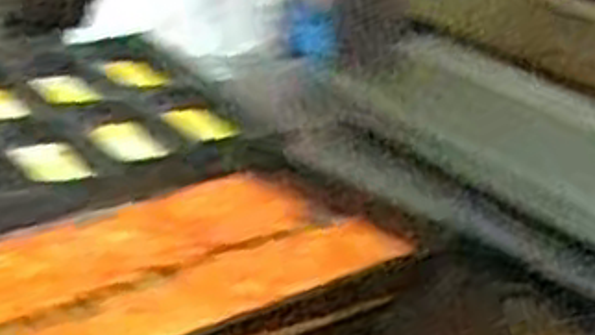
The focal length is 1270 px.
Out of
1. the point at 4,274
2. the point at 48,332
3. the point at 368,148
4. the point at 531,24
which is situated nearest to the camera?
the point at 48,332

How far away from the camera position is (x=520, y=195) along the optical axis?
1.451 meters

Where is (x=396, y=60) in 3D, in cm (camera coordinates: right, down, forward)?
(12.2, -13.2, 155.9)

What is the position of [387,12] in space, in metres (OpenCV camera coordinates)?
(0.109, -0.189, 1.543)

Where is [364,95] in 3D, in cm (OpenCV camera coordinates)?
(8.6, -9.1, 161.0)

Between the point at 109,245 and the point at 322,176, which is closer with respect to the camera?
the point at 109,245

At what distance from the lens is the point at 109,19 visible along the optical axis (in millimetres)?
1945

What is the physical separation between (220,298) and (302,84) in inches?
22.75

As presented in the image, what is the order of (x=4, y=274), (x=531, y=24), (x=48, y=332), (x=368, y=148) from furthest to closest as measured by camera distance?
1. (x=368, y=148)
2. (x=531, y=24)
3. (x=4, y=274)
4. (x=48, y=332)

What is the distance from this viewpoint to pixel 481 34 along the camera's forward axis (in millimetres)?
1444

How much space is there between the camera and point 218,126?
1519 millimetres

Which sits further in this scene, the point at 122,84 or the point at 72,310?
the point at 122,84

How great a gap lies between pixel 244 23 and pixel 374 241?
0.878 metres

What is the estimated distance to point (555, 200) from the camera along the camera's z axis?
56.20 inches

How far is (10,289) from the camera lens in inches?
46.71

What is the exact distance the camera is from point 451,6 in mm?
1458

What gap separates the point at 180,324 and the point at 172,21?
94.6 centimetres

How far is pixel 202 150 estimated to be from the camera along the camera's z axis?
1.472 meters

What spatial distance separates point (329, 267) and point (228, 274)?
3.79 inches

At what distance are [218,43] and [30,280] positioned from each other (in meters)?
0.827

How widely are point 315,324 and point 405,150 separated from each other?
0.466m

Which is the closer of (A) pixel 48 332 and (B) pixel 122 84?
(A) pixel 48 332

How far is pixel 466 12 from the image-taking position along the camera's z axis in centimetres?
144.1
